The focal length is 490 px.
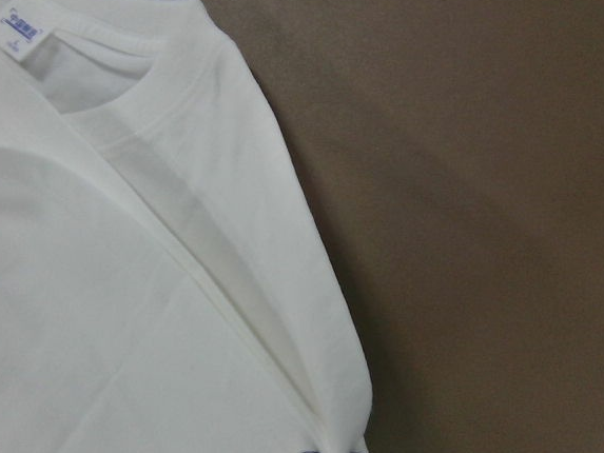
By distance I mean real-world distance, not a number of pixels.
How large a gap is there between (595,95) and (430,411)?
0.459 ft

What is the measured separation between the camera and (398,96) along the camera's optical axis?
0.675ft

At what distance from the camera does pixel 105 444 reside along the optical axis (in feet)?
0.737

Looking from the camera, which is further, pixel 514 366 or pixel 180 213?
pixel 180 213

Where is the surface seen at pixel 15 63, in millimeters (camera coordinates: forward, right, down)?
(242, -146, -83)

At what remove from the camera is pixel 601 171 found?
18.9cm

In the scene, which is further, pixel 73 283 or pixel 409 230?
pixel 73 283

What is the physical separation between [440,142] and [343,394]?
107mm

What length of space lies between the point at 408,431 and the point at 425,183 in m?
0.101

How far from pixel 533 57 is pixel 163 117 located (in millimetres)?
161

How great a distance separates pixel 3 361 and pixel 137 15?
0.183 metres

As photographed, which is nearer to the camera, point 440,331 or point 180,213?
point 440,331

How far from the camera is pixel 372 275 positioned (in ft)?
0.673

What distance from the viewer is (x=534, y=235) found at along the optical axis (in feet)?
0.633

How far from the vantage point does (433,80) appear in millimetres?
203

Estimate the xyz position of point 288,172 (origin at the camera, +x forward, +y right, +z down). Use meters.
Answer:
(0.210, -0.006, -0.023)

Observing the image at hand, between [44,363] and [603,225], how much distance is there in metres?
0.252

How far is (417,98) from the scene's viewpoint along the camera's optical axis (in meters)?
0.204

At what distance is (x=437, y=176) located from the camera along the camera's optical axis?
0.201 m

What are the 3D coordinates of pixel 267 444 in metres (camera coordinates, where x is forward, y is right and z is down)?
(0.196, -0.014, 0.087)

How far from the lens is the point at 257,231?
21.3cm
